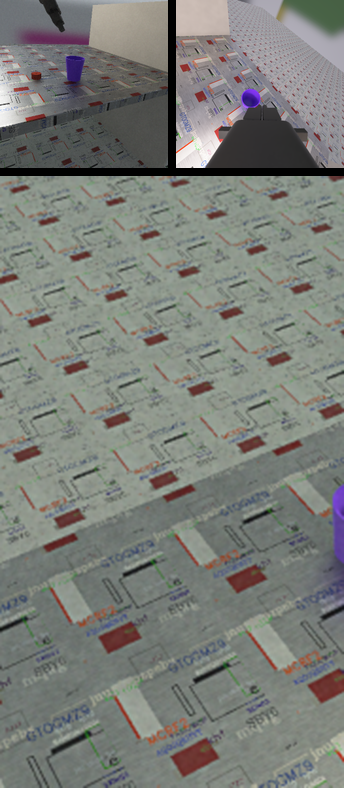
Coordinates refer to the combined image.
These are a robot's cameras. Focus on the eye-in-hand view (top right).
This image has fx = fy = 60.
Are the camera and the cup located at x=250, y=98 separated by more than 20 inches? Nope
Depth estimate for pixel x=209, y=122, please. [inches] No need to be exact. 8 inches
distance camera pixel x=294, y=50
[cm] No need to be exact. 228 centimetres
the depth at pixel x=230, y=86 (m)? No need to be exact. 0.28 metres
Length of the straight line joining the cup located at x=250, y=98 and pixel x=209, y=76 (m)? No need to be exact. 0.21 metres
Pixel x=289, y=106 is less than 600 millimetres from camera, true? Yep
